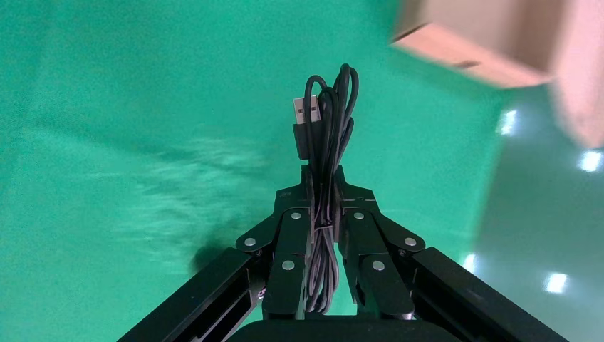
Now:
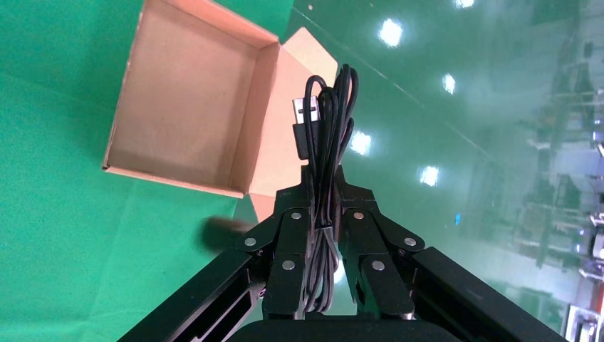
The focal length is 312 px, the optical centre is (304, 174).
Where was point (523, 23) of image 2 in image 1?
out of view
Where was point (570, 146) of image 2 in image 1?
out of view
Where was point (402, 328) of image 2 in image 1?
on the gripper
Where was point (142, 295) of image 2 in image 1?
[410, 198]
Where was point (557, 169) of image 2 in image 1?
out of view
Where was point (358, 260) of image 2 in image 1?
on the gripper
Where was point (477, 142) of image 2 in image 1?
out of view
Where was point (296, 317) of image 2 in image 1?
on the gripper
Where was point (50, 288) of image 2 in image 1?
hidden
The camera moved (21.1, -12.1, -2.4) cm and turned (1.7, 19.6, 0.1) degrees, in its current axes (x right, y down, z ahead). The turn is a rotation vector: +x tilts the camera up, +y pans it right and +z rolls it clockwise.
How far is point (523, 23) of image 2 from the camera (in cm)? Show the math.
Match in image 1: out of view, so can't triangulate
Depth by eye ≈ 108.5 cm
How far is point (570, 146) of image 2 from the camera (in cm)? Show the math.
Match in image 1: out of view, so can't triangulate
Depth by eye ≈ 154.8 cm
